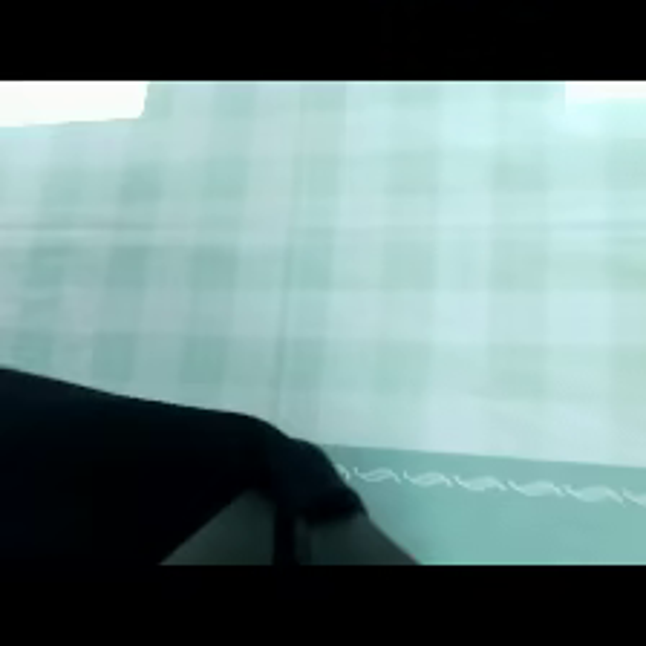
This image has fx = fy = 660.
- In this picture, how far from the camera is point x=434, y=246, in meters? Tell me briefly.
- The distance from the camera to point x=434, y=246 is 0.504m.
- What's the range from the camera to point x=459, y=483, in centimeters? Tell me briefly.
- In camera coordinates, point x=459, y=483 has a depth of 46.1cm.
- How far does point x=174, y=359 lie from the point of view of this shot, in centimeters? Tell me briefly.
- The distance between the lens and point x=174, y=359 is 53.8cm.
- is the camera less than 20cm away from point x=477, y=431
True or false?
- false
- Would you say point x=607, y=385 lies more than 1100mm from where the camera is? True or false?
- false
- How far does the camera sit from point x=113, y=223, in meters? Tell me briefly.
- The depth of point x=113, y=223 is 0.582m.
